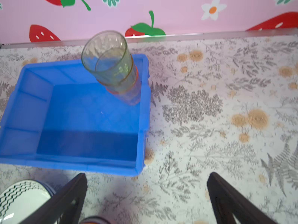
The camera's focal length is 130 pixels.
> Can you measure the bin at pixel x=67, y=164 to the spot at x=29, y=207?
Somewhere around 213 mm.
> Could you figure out which of the spot at x=64, y=22 and the spot at x=277, y=113 is farther away?
The spot at x=64, y=22.
> how far away is the spot at x=95, y=112 from the camera in this shot
I'd estimate 376 mm.
> What is the direct line distance between the spot at x=64, y=22 and the spot at x=112, y=196?
Straight line: 552 mm.
> Is the spot at x=112, y=196 nearer to the camera than the bin at pixel x=67, y=164, or the other way round?
The bin at pixel x=67, y=164 is closer.
> How far from the camera would you say the spot at x=29, y=207 is?
325 mm.
> dist the spot at x=95, y=112 to the spot at x=215, y=124?
I get 336 mm.
> How far away from the viewer does the spot at x=215, y=124 sit?
About 316 mm from the camera.
